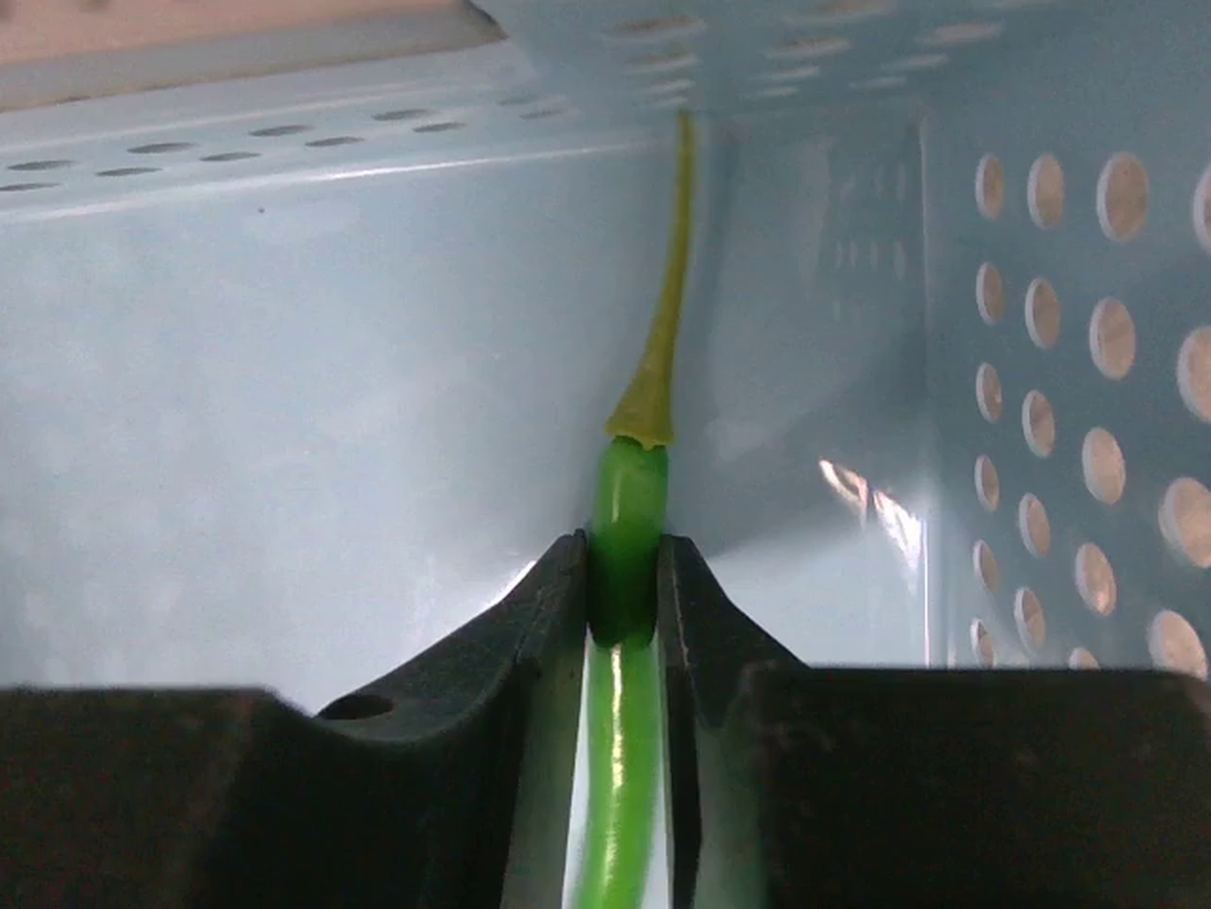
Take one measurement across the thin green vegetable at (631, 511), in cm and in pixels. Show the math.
Physical span ≈ 1.2 cm
Edge pixels: (594, 509), (664, 513)
Apparent span = √((664 − 594)² + (513 − 509)²) = 70 px
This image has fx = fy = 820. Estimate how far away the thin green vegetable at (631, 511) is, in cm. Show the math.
Distance = focal length × physical span ÷ apparent span = 820 × 1.2 ÷ 70 = 14.1 cm
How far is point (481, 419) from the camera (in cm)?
14.6
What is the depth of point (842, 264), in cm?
13.6
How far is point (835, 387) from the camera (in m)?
0.144
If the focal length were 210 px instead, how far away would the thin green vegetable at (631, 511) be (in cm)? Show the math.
Distance = focal length × physical span ÷ apparent span = 210 × 1.2 ÷ 70 = 3.6 cm
